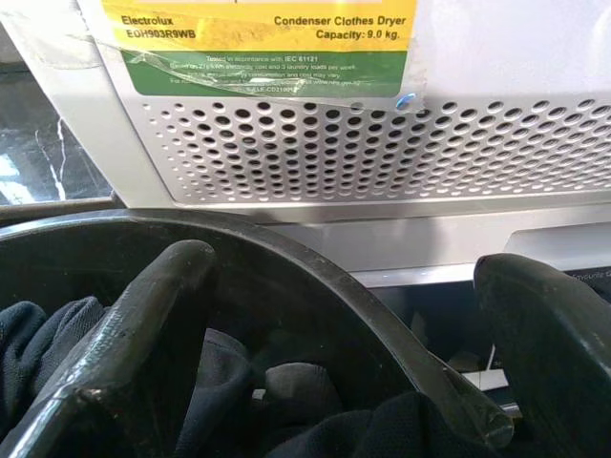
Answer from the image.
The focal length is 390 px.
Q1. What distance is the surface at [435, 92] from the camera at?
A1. 12.1cm

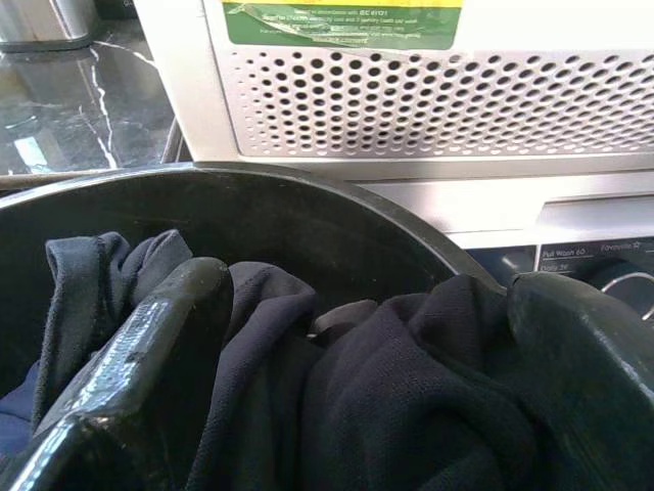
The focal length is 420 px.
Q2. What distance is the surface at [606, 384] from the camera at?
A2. 6.6cm

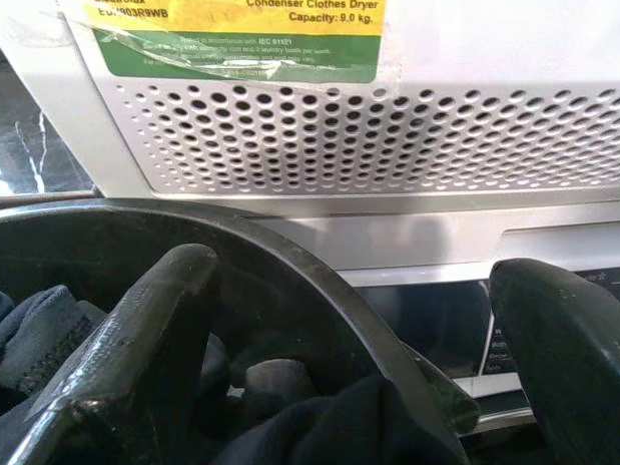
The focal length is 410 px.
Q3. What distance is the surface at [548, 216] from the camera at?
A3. 22.6cm

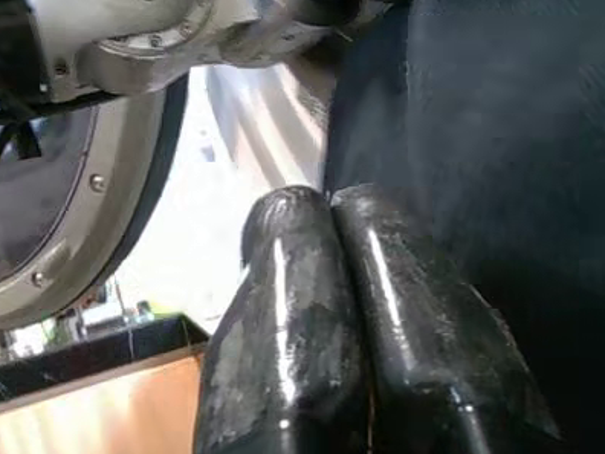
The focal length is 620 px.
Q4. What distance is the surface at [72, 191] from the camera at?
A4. 29.6cm

